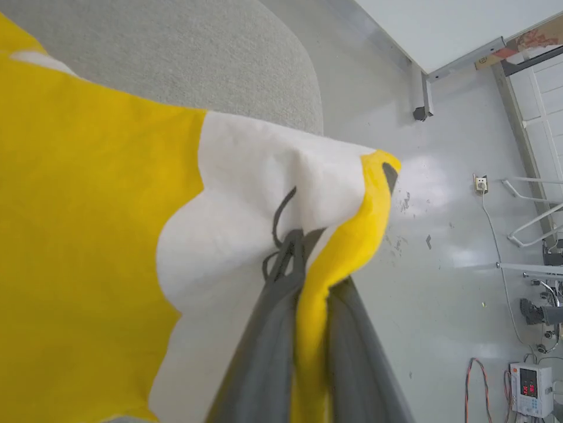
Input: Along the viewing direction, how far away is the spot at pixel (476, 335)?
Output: 1205 mm
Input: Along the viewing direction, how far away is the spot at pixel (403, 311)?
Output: 930 mm
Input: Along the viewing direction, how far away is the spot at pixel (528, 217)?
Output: 1989 mm
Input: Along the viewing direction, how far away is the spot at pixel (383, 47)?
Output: 1190 mm
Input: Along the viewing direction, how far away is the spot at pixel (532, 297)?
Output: 1740 mm
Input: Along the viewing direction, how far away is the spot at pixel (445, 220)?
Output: 1218 mm
